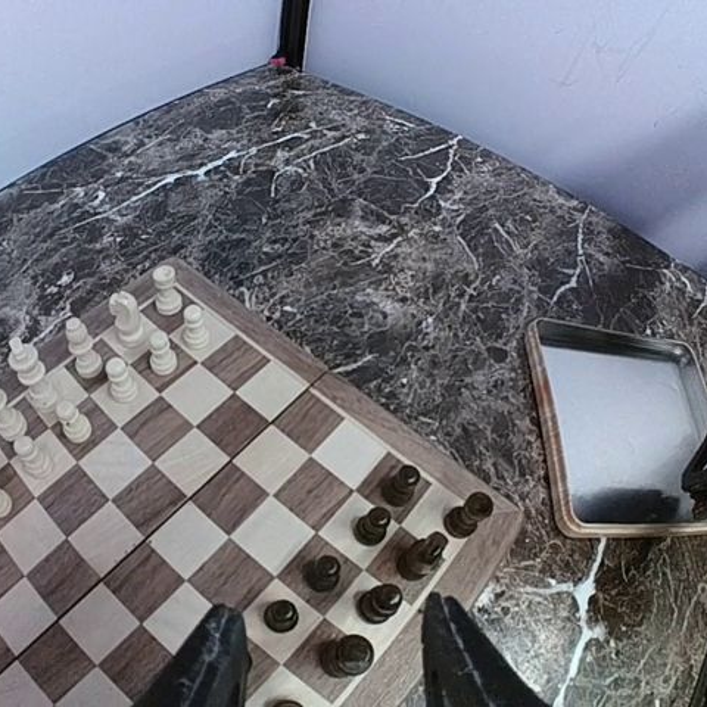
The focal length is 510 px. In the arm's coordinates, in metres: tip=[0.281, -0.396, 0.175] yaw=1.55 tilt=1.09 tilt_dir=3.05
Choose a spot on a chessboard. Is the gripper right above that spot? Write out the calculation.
Chessboard: pixel (242, 463)
Where the gripper would land: (292, 663)
Error right in the picture ~ -0.028 m
Error up in the picture ~ 0.101 m
Picture right, in the arm's axes = (cos(yaw), sin(yaw)) = (cos(1.55), sin(1.55)) = (0.021, 1.000)
Picture up, in the arm's axes = (-sin(yaw), cos(yaw)) = (-1.000, 0.021)
Move = error right * picture right + error up * picture up = -0.028 * (0.021, 1.000) + 0.101 * (-1.000, 0.021) = (-0.102, -0.026) m
New position = tip + move = (0.281, -0.396) + (-0.102, -0.026) = (0.179, -0.422) m
Distance to move = sqrt((-0.102)**2 + (-0.026)**2) = 0.105 m
Lined up (within 0.02 m)? 0.105 >= 0.02, so no
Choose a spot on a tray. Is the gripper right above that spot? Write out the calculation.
Tray: pixel (625, 405)
Where the gripper would land: (292, 663)
Error right in the picture ~ 0.249 m
Error up in the picture ~ 0.165 m
Picture right, in the arm's axes = (cos(yaw), sin(yaw)) = (cos(1.55), sin(1.55)) = (0.021, 1.000)
Picture up, in the arm's axes = (-sin(yaw), cos(yaw)) = (-1.000, 0.021)
Move = error right * picture right + error up * picture up = 0.249 * (0.021, 1.000) + 0.165 * (-1.000, 0.021) = (-0.160, 0.252) m
New position = tip + move = (0.281, -0.396) + (-0.160, 0.252) = (0.121, -0.144) m
Distance to move = sqrt((-0.160)**2 + 0.252**2) = 0.299 m
Lined up (within 0.02 m)? 0.299 >= 0.02, so no
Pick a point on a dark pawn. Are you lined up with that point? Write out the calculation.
Dark pawn: pixel (370, 529)
Where the gripper would land: (292, 663)
Error right in the picture ~ 0.034 m
Error up in the picture ~ 0.062 m
Picture right, in the arm's axes = (cos(yaw), sin(yaw)) = (cos(1.55), sin(1.55)) = (0.021, 1.000)
Picture up, in the arm's axes = (-sin(yaw), cos(yaw)) = (-1.000, 0.021)
Move = error right * picture right + error up * picture up = 0.034 * (0.021, 1.000) + 0.062 * (-1.000, 0.021) = (-0.061, 0.035) m
New position = tip + move = (0.281, -0.396) + (-0.061, 0.035) = (0.220, -0.361) m
Distance to move = sqrt((-0.061)**2 + 0.035**2) = 0.070 m
Lined up (within 0.02 m)? 0.070 >= 0.02, so no
